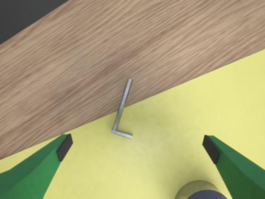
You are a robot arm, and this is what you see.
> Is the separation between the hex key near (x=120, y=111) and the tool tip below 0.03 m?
no
